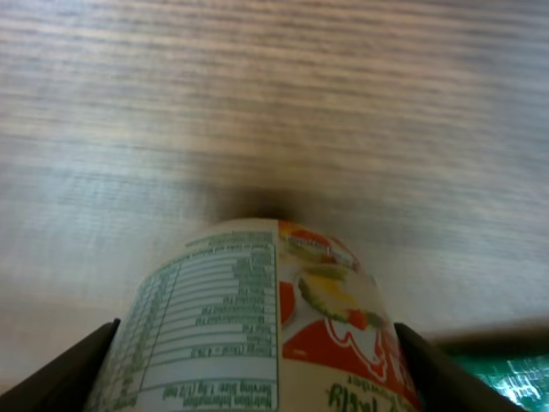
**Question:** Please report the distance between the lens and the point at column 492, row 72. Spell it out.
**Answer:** Ninety-three millimetres

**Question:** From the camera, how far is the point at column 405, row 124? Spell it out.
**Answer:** One hundred one millimetres

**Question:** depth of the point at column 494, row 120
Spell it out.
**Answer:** One hundred millimetres

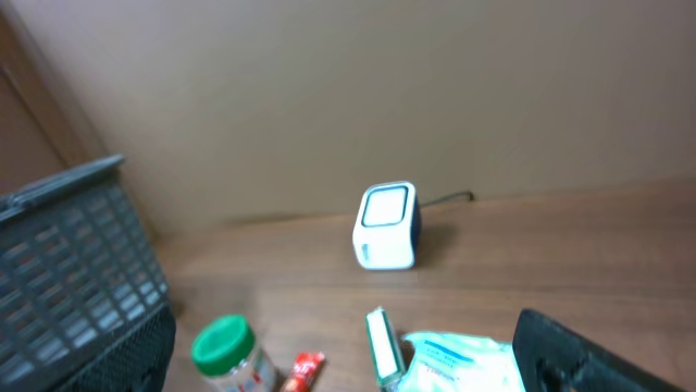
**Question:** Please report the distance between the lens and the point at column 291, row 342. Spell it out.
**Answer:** Four hundred fifty-seven millimetres

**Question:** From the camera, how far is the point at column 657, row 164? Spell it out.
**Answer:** Four hundred ninety-eight millimetres

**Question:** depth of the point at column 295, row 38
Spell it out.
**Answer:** Six hundred nine millimetres

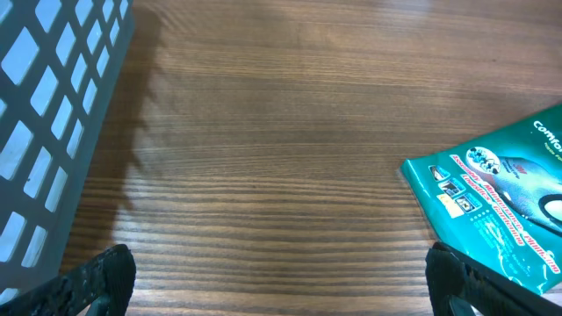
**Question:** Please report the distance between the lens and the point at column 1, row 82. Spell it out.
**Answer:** One hundred twenty-one millimetres

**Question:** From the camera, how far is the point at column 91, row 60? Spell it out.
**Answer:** Two hundred three millimetres

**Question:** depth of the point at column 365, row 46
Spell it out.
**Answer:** Three hundred fifty-seven millimetres

